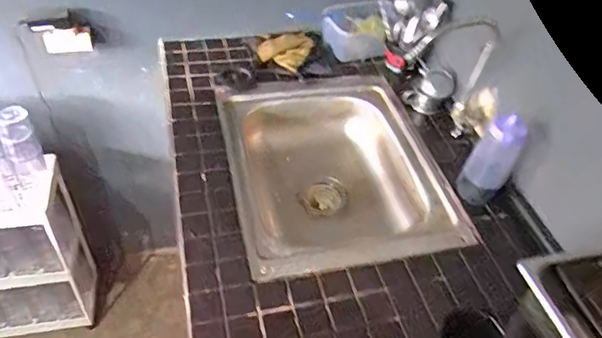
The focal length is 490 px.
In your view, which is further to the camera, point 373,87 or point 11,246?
point 11,246

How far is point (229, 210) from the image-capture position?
2.837ft

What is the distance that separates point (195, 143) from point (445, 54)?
570mm

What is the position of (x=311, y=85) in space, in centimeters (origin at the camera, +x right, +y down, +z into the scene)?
(2.6, -20.1, 117.4)

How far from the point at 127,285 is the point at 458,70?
4.106 ft

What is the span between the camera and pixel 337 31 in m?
1.211

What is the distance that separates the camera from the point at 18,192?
126.7cm

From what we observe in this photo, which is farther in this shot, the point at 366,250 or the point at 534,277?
the point at 366,250

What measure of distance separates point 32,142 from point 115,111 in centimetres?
24.7

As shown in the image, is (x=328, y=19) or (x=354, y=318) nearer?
(x=354, y=318)

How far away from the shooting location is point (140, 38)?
1.214 metres

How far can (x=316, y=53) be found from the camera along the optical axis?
120.6cm

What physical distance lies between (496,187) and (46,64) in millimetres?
1066

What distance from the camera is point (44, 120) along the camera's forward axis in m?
1.353

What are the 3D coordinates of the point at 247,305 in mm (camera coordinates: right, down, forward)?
(-80, 205, 732)

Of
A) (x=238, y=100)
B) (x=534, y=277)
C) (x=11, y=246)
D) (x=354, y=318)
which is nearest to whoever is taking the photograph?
(x=534, y=277)

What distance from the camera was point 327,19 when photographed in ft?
3.991

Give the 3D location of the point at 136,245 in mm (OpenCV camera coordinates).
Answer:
(-605, 280, 1797)

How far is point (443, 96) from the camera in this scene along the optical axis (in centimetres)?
107.6

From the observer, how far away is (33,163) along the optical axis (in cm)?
125.3

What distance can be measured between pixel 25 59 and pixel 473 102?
1041 millimetres

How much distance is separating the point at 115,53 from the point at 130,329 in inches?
35.49

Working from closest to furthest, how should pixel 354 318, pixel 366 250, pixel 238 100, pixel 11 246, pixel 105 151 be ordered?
pixel 354 318
pixel 366 250
pixel 238 100
pixel 11 246
pixel 105 151
